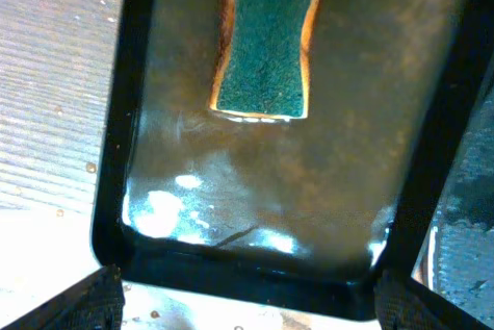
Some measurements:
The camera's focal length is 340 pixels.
the sponge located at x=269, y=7 vertical misalignment, end effector frame	6.9 cm up
forward reach from the jaw tips to the small tray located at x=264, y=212	11.7 cm
the sponge L/R of the jaws	right
forward gap from the jaw tips along the gripper's axis to the sponge	11.2 cm
